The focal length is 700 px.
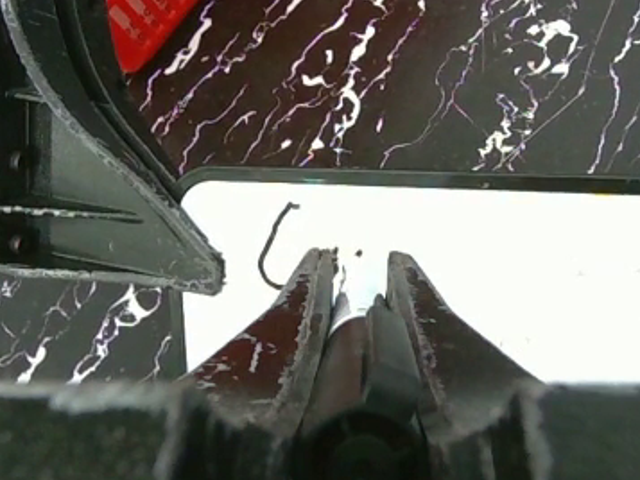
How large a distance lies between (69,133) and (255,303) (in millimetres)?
86

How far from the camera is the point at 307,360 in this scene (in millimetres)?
103

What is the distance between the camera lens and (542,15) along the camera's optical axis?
1.318ft

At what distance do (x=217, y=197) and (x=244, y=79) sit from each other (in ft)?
0.79

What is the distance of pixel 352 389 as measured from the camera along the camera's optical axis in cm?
8.4

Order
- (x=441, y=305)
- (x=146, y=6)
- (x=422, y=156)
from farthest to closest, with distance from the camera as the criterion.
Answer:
(x=146, y=6), (x=422, y=156), (x=441, y=305)

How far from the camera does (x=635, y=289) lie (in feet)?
0.66

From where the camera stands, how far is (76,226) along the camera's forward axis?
25.2 cm

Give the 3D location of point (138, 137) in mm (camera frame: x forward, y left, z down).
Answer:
(259, 66, -38)

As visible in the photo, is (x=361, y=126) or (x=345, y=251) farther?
(x=361, y=126)

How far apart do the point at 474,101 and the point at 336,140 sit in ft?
0.28

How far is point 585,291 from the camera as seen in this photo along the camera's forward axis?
20.6 cm

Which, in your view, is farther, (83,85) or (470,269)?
(83,85)

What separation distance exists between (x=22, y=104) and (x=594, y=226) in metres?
0.19

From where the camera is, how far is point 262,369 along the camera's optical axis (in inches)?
3.77

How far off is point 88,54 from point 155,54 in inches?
10.00

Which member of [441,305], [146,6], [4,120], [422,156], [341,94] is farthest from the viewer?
[146,6]

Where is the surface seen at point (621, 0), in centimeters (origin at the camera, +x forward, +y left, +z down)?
(38.7, -17.5, -13.9)

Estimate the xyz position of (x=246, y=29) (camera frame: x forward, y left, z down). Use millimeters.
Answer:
(483, 51, -147)

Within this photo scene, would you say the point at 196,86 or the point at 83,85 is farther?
the point at 196,86

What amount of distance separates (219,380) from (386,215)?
5.37 inches

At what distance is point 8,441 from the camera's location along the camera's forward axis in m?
0.04

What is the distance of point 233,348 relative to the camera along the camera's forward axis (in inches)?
4.19
